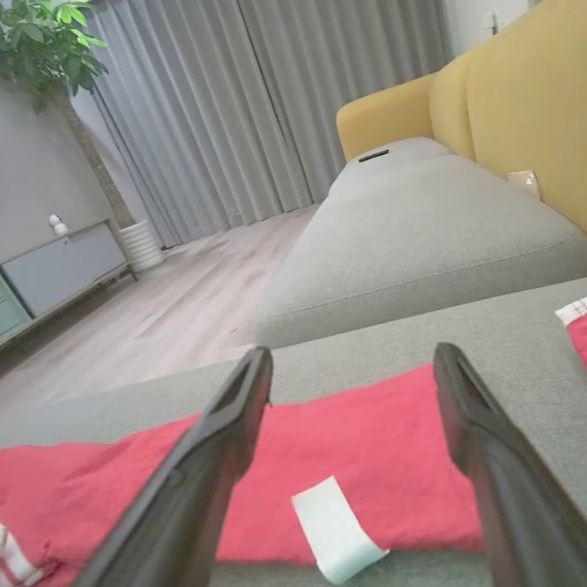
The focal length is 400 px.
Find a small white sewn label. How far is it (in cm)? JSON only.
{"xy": [345, 549], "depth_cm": 18.5}
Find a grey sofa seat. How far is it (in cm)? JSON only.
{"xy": [429, 239], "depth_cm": 65.2}
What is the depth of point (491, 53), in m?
1.031
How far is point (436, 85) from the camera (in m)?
2.024
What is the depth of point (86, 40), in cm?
279.7
